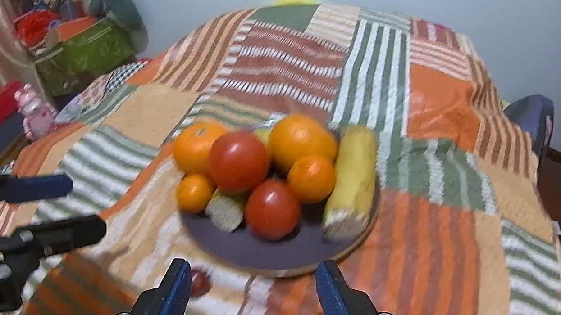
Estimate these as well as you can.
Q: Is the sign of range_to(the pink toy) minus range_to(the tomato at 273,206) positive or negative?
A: positive
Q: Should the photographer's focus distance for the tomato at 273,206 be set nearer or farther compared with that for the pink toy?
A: nearer
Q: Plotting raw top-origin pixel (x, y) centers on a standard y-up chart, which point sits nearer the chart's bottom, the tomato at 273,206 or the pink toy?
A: the pink toy
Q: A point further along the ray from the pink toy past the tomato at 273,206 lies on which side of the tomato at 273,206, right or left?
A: right
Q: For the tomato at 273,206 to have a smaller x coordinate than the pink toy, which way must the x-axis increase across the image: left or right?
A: left
